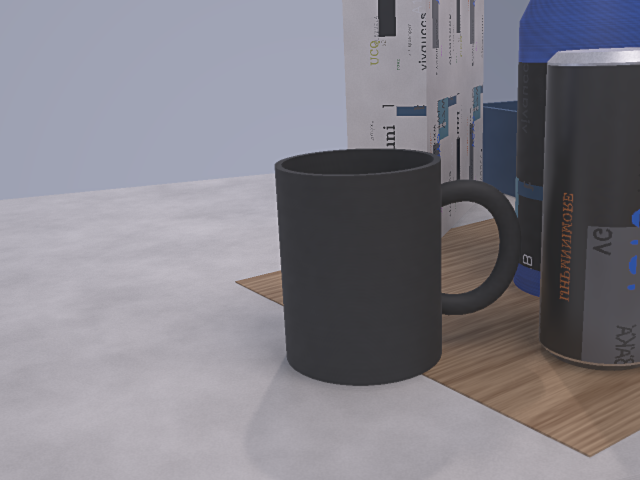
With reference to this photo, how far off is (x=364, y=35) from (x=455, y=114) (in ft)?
0.353

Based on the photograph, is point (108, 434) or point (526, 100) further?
point (526, 100)

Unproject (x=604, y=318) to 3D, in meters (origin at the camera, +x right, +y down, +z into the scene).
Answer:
(0.119, 0.033, 0.312)

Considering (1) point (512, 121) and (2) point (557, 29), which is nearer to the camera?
(2) point (557, 29)

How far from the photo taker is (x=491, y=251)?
1.651 feet

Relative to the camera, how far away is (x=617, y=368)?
319mm

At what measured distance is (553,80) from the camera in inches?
12.09

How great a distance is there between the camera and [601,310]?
312mm

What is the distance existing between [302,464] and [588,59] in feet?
0.619

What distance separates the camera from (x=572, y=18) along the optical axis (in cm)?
36.7

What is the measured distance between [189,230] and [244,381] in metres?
0.291

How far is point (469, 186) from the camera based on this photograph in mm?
329

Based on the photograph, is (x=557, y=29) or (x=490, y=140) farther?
(x=490, y=140)

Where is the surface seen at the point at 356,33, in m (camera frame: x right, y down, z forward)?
(0.024, -0.135, 0.488)

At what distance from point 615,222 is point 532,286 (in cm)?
12.0

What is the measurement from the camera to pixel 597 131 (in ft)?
0.966

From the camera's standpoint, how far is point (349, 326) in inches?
12.30

